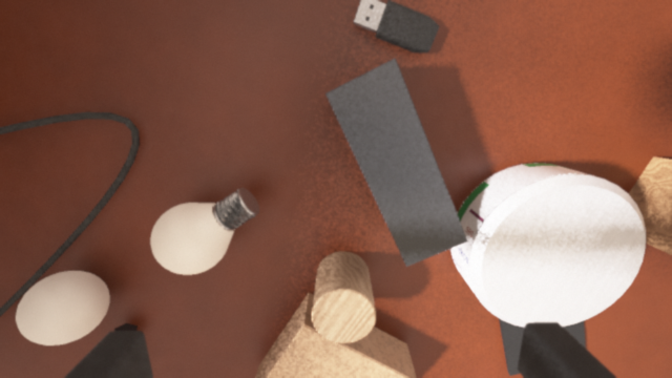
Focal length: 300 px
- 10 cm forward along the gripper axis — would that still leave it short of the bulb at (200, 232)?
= No
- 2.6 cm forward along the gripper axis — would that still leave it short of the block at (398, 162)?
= Yes
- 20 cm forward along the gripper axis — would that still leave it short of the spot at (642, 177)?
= No
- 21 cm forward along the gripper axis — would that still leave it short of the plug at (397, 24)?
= No
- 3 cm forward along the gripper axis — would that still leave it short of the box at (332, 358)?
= Yes
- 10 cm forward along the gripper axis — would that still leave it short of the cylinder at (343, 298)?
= No
